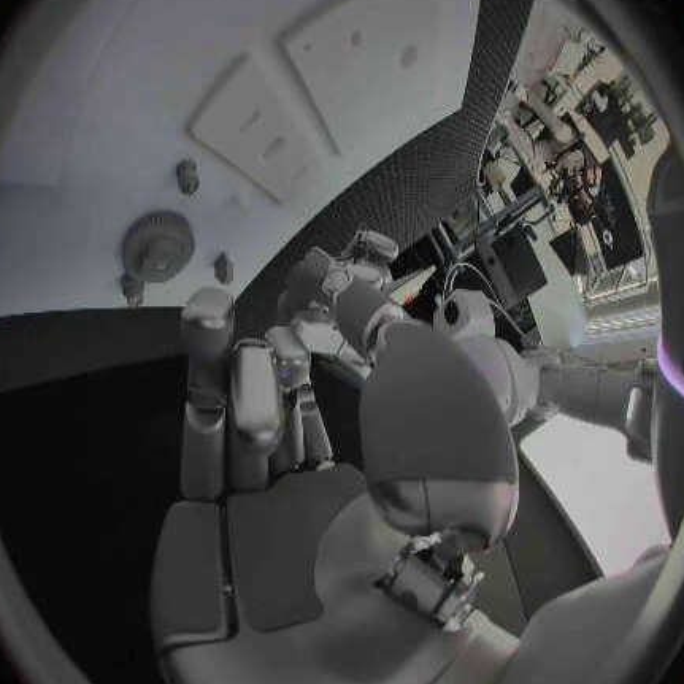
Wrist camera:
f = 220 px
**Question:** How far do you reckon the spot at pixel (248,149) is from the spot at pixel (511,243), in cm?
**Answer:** 130

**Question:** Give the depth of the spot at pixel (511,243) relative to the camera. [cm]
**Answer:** 91

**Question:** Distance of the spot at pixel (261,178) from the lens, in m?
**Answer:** 0.14

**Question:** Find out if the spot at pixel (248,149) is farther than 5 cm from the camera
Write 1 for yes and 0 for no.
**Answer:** 1

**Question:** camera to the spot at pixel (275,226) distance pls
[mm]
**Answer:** 218

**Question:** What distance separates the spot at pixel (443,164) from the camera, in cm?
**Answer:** 28

